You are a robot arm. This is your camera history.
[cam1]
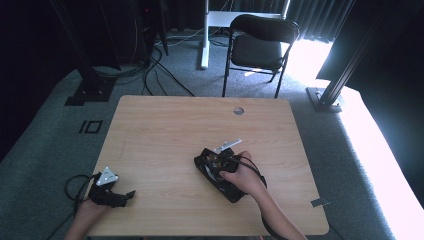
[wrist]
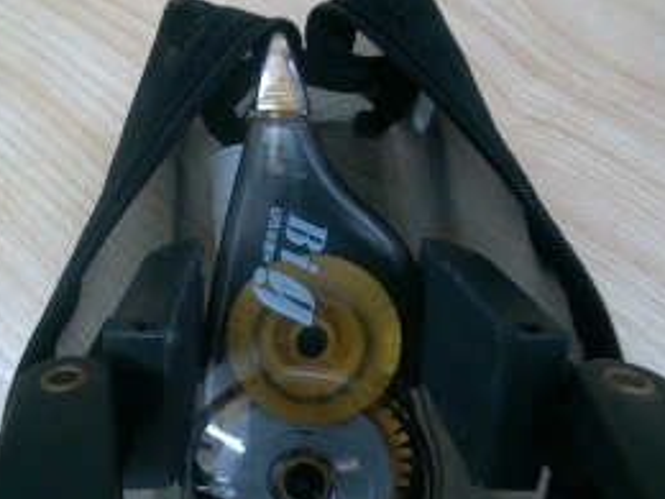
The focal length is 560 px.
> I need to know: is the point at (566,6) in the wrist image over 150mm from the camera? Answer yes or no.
Yes.
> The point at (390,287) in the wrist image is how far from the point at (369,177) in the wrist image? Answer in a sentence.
They're about 92mm apart.
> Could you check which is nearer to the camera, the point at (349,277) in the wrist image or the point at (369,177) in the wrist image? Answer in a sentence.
That would be the point at (349,277) in the wrist image.
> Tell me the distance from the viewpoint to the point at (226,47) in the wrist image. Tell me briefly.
Maybe 102mm.
